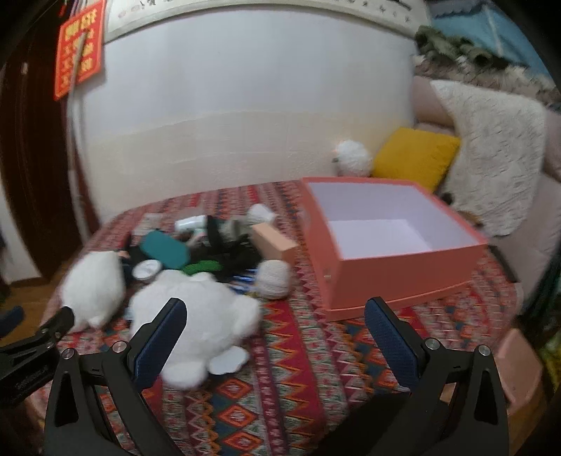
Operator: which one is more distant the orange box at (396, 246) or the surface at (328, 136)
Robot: The surface at (328, 136).
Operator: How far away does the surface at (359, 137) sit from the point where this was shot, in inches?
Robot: About 34.5 in.
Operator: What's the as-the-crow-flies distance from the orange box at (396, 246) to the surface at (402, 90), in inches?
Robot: About 34.6 in.
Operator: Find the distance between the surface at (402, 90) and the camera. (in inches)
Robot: About 29.8 in.
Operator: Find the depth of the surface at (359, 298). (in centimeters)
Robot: About 28.5 cm.
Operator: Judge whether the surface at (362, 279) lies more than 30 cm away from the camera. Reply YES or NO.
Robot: NO.
